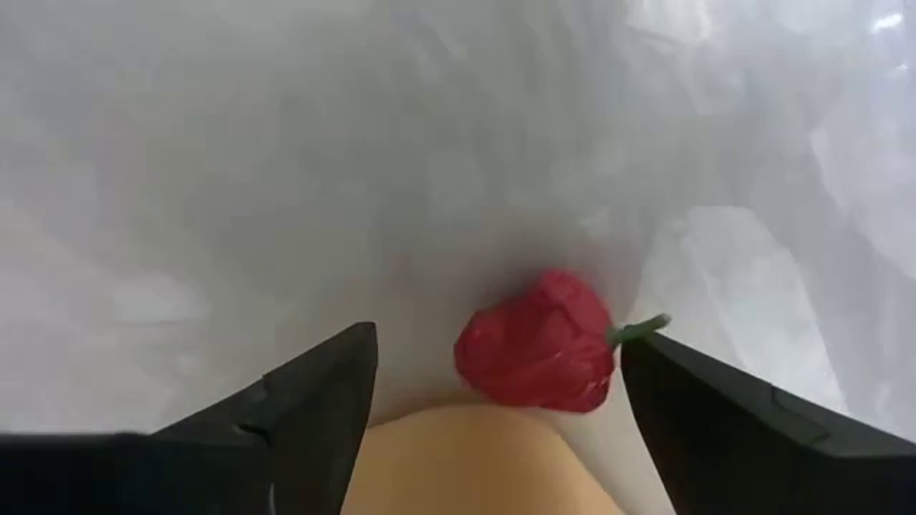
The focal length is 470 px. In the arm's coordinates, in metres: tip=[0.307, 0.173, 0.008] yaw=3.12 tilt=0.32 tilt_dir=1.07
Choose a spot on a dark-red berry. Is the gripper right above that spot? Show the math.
Dark-red berry: pixel (543, 348)
Where the gripper would land: (503, 339)
Gap right in the image ≈ 0.009 m
Gap up in the image ≈ 0.004 m
Image right, in the arm's axes = (cos(yaw), sin(yaw)) = (cos(3.12), sin(3.12)) = (-1.000, 0.022)
Image up, in the arm's axes = (-sin(yaw), cos(yaw)) = (-0.022, -1.000)
Move = gap right × image right + gap up × image up = 0.009 × (-1.000, 0.022) + 0.004 × (-0.022, -1.000) = (-0.009, -0.004) m
Target = tip + move = (0.307, 0.173) + (-0.009, -0.004) = (0.298, 0.169) m
Distance to move = √((-0.009)² + (-0.004)²) = 0.010 m
Lined up (within 0.02 m)? 0.010 < 0.02, so yes
